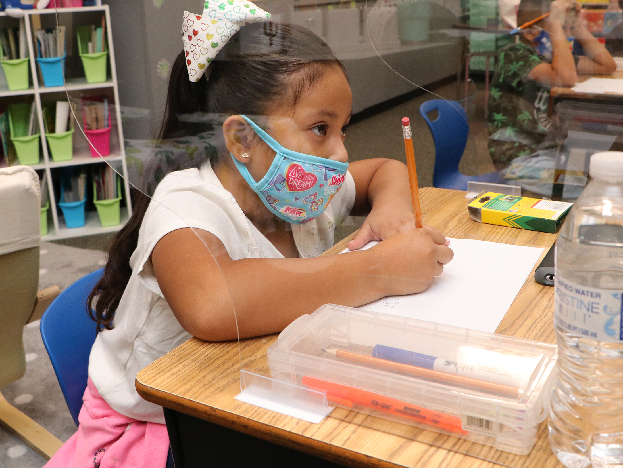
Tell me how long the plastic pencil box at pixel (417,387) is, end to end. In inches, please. 8.2
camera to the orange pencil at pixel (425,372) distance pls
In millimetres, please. 651
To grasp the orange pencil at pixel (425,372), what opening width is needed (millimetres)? 7
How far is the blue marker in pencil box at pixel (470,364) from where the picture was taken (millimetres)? 654
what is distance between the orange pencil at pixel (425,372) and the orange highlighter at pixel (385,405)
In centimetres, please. 3.8
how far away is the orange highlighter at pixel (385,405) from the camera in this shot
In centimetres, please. 64.4
